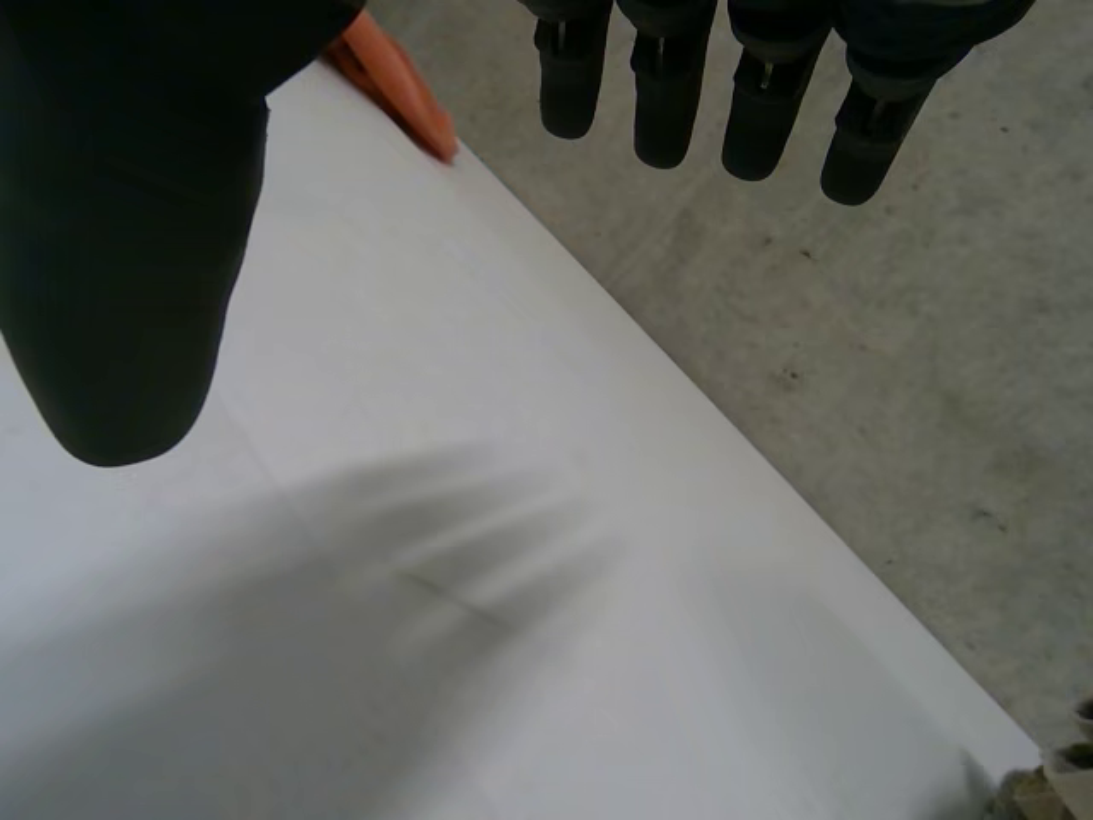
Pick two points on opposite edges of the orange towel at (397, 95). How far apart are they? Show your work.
Actual size ≈ 5.1 cm
Edge pixels: (384, 109), (419, 74)
Size in the image = √((419 − 384)² + (109 − 74)²) = 49 px
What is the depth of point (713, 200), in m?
0.688
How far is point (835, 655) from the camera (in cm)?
42.7
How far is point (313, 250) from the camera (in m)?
0.361
